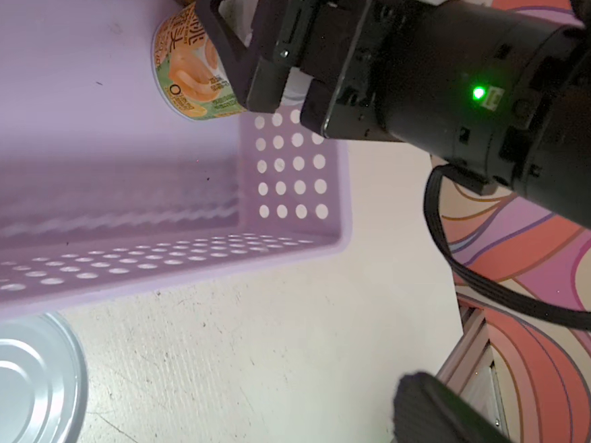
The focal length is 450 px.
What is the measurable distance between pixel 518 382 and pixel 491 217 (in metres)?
0.214

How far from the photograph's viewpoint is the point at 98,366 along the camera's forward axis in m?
0.247

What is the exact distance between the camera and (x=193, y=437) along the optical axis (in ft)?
1.001

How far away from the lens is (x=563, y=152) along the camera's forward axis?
6.47 inches

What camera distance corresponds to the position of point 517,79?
0.553 feet

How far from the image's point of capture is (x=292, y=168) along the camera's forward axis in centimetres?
31.0

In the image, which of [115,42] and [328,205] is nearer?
[115,42]

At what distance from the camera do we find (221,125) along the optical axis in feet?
1.042

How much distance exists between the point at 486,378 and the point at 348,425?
33.1 centimetres

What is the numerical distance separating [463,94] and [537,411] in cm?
65.7

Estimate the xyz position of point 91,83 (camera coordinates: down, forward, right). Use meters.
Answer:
(-0.072, 0.231, -0.114)

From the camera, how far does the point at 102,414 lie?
0.822ft

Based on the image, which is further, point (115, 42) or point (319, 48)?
point (115, 42)

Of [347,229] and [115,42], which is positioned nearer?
[115,42]

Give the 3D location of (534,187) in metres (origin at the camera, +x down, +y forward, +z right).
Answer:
(-0.013, 0.175, 0.076)

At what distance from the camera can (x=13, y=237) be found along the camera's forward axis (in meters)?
0.200

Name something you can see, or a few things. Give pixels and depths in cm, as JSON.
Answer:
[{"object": "peach-label can", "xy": [185, 74], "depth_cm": 25.7}, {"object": "counter", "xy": [230, 373], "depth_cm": 33.2}, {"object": "basket", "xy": [300, 245], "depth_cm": 27.5}, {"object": "silver-lidded can", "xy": [14, 402], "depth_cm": 15.6}]

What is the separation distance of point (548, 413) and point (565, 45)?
658 millimetres
